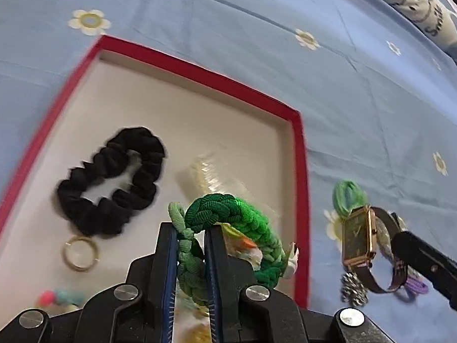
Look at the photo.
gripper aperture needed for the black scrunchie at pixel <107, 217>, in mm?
49 millimetres.
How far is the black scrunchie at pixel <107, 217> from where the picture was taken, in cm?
18.8 centimetres.
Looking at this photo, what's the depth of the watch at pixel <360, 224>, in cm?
16.5 centimetres.
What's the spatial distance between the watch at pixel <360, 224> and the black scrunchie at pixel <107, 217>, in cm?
15.8 centimetres.
